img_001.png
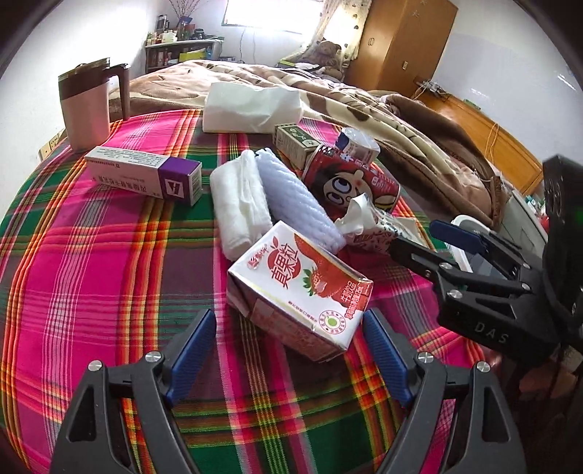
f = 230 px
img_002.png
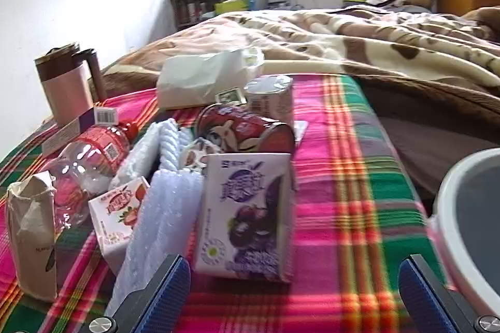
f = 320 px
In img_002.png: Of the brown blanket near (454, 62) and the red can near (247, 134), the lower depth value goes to the red can.
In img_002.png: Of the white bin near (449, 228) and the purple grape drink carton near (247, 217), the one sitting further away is the white bin.
